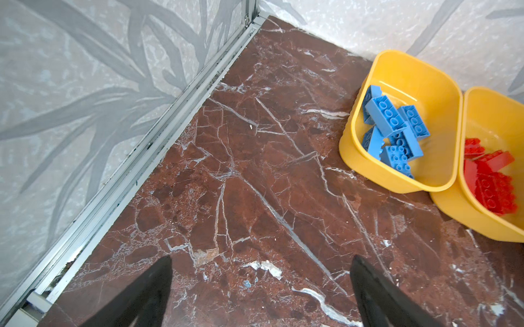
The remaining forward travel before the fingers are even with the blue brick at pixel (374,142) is 9 in.
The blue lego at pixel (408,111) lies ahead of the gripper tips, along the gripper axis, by 11 in.
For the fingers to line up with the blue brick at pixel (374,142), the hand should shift 8 in to the right.
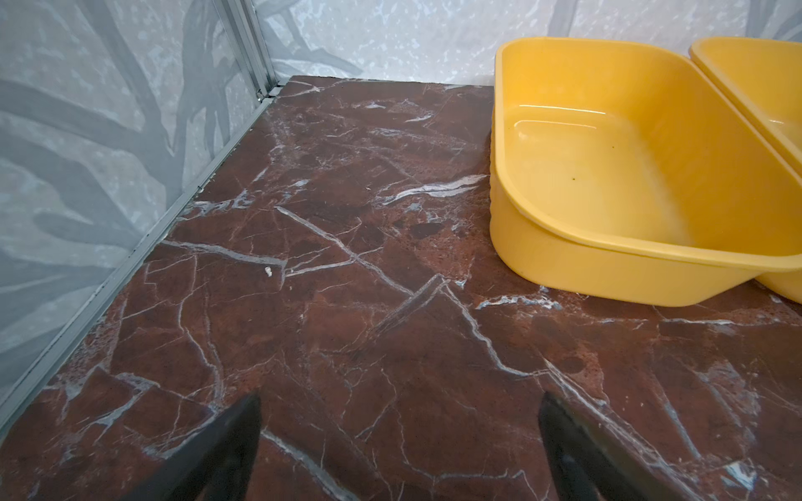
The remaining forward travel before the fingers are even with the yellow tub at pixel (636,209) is 6 in.
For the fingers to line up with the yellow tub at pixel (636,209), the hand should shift 8 in to the right.
